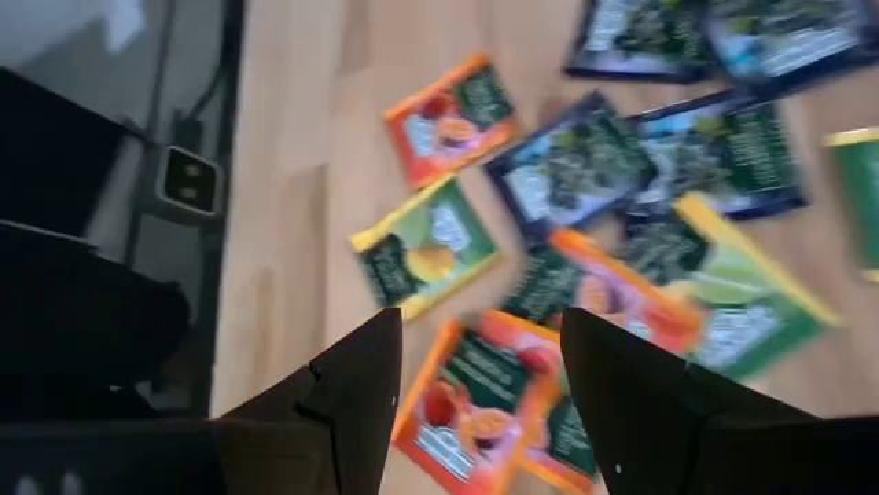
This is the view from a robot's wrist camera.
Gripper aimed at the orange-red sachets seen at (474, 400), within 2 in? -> no
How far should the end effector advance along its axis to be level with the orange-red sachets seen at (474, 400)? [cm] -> 8.1
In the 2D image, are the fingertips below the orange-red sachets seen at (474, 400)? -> no
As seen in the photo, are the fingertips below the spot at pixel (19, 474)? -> no
